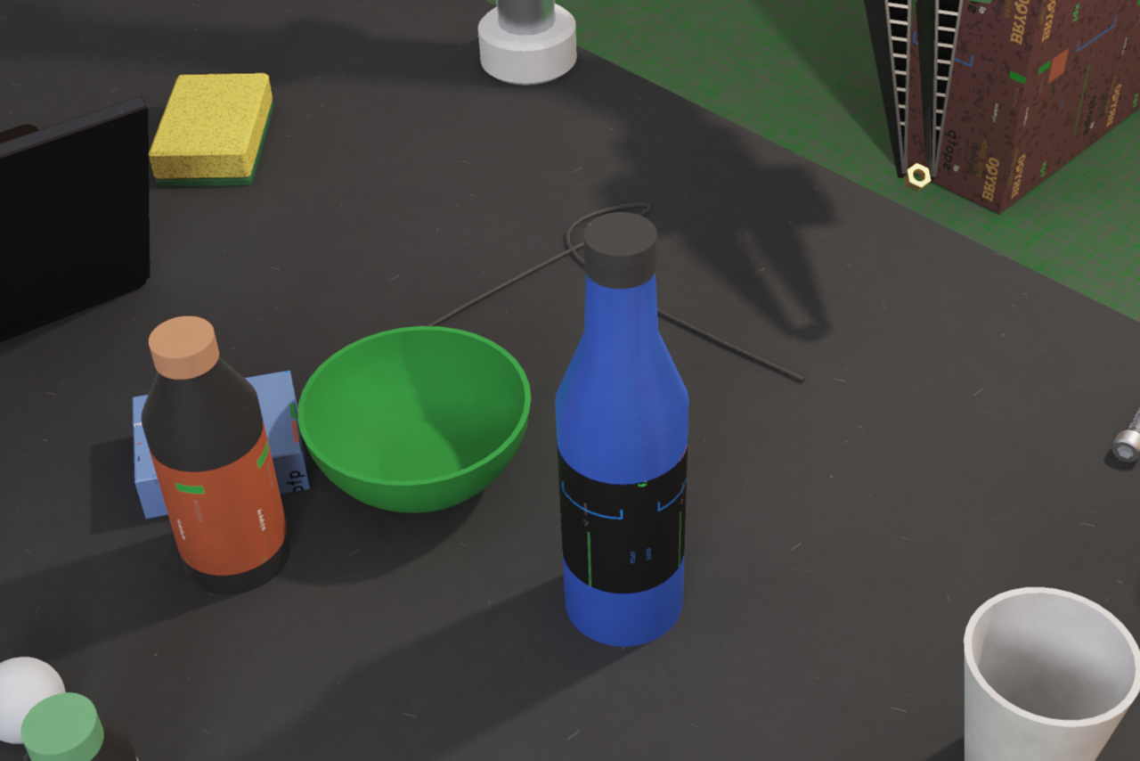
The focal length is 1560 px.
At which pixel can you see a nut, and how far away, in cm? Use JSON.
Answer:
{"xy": [922, 173], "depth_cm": 89.4}

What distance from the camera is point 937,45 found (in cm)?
90.6

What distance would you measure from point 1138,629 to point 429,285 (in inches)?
18.34

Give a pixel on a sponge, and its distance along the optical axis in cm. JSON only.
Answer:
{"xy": [212, 130], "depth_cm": 107.8}

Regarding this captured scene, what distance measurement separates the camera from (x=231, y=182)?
107.4 centimetres

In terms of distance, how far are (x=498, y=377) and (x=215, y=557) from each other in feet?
0.61

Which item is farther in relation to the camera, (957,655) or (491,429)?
(491,429)

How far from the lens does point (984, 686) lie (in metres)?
0.65

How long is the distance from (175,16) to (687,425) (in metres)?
0.73

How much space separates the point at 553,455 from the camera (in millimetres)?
873

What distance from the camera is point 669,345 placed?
939 millimetres

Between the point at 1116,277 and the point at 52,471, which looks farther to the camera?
the point at 1116,277

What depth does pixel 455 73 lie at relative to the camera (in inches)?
46.37

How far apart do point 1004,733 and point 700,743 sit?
5.62 inches

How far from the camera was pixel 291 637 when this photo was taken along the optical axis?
783mm

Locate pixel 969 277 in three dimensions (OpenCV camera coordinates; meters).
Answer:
(0.250, -0.064, 0.979)

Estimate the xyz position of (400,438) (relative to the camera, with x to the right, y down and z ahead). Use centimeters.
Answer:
(-9.6, 3.3, 88.0)

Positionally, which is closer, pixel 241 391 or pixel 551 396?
pixel 241 391

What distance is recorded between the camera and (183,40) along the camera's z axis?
1226 mm
